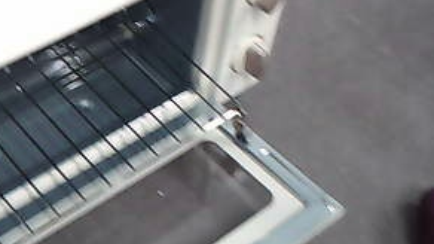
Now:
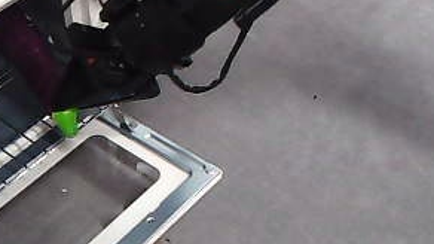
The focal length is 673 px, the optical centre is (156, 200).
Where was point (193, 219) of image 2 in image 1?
out of view
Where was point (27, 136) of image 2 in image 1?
[133, 128]
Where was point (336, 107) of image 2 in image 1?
out of view
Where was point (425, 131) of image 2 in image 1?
out of view
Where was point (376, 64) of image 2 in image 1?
out of view
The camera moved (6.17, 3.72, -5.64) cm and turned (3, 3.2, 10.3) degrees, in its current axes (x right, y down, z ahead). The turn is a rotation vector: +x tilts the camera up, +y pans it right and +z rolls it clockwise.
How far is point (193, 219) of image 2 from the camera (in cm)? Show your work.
In image 1: out of view, so can't triangulate
Depth by eye ≈ 62.8 cm
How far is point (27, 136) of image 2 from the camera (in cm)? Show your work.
In image 1: (133, 128)
Lens distortion: small
Without the rotation = (133, 128) rotated by (-3, -3.2, -10.3) degrees = (86, 172)
Disparity in x = 86 - 27 = 59 px
Pixels from centre = 86 - 156 = -70 px
Depth = (focal length · move right - pixels from centre · move ahead) / disparity = (673 · 6.17 - (-70) · (-5.64)) / 59 = (4152.41 - 394.8) / 59 = 3757.61 / 59 = 63.7 cm
